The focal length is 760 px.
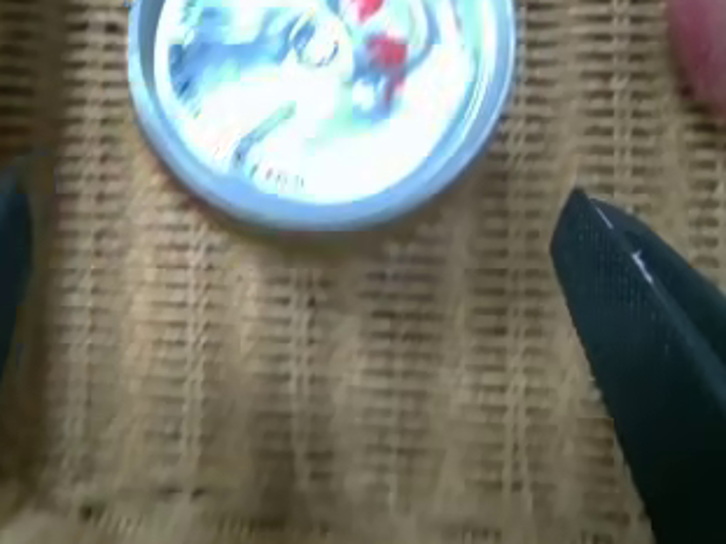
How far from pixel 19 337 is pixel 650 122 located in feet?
0.607

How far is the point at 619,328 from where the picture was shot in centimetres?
11.6

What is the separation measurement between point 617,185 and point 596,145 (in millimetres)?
12

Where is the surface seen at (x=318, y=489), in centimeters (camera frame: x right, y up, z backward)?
(-1.3, -5.9, -20.9)

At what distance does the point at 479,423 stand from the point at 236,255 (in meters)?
0.080

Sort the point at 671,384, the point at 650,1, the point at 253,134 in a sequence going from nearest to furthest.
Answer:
1. the point at 671,384
2. the point at 253,134
3. the point at 650,1

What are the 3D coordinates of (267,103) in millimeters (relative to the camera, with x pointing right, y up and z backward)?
(-24, 41, -184)

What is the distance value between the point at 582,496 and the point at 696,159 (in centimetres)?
9.7

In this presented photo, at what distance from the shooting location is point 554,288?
21.9cm

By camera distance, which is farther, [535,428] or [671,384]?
[535,428]

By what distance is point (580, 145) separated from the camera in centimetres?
22.1

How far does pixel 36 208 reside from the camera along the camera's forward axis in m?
0.201

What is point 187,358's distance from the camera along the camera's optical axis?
8.11 inches

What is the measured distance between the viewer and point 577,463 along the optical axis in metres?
0.218

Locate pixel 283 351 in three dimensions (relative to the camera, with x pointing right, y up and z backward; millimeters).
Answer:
(-22, -22, -209)

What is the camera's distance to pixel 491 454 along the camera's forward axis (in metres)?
0.216

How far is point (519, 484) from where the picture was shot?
0.216 m

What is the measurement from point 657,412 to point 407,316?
11.1 cm

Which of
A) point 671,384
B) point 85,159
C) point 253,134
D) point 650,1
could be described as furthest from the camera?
point 650,1

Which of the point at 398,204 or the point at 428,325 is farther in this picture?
the point at 428,325

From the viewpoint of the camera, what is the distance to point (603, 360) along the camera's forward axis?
0.121 m

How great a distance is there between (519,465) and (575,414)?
0.068 ft
